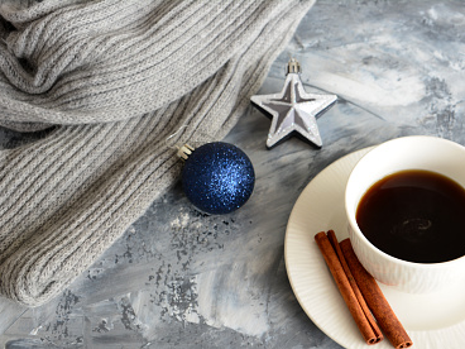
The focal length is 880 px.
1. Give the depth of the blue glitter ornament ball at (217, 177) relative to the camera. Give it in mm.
The camera is 537 mm from the blue glitter ornament ball at (217, 177).
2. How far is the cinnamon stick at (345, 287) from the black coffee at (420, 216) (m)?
Somewhere around 0.061 m.
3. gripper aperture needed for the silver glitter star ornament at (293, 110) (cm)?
Roughly 5.3 cm.
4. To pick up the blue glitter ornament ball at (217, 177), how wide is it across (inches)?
1.7 in or so.
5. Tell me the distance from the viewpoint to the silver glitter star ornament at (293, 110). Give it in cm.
Its depth is about 57.7 cm.
